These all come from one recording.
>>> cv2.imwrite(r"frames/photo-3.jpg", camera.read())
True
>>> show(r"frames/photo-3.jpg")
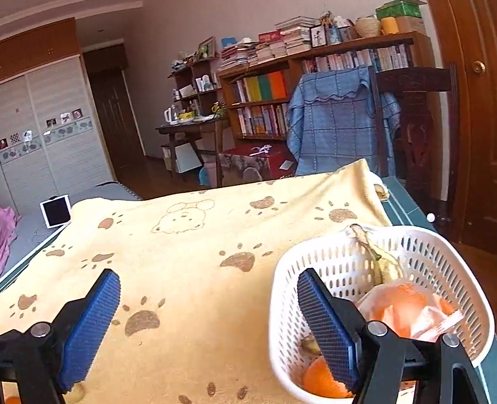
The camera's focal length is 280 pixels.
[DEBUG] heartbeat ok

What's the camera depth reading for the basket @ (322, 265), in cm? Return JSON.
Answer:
{"estimate_cm": 26}
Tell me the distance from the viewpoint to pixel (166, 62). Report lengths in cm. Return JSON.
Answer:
{"estimate_cm": 340}
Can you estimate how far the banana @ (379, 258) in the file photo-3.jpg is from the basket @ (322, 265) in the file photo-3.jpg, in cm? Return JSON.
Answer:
{"estimate_cm": 6}
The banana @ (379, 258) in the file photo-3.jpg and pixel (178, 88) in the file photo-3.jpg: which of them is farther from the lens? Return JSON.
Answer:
{"estimate": "pixel (178, 88) in the file photo-3.jpg"}
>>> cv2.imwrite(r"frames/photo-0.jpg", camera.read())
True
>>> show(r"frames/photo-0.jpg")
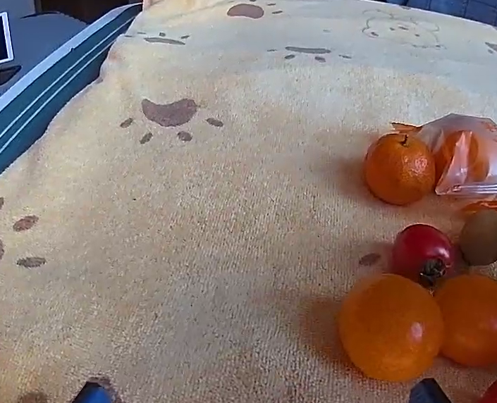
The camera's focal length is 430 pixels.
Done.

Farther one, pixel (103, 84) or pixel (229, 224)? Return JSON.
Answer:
{"estimate": "pixel (103, 84)"}
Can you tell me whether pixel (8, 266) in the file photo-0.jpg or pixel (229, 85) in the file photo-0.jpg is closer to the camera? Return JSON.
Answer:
{"estimate": "pixel (8, 266) in the file photo-0.jpg"}
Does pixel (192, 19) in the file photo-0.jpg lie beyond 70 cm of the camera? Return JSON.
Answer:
{"estimate": false}
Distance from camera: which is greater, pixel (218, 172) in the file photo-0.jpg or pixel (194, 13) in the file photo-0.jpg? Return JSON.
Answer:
{"estimate": "pixel (194, 13) in the file photo-0.jpg"}
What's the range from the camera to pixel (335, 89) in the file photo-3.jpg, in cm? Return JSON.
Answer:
{"estimate_cm": 122}
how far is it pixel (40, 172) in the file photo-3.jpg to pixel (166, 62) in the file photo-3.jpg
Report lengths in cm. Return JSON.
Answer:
{"estimate_cm": 232}
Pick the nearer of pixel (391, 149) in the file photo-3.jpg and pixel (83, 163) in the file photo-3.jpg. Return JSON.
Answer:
{"estimate": "pixel (391, 149) in the file photo-3.jpg"}
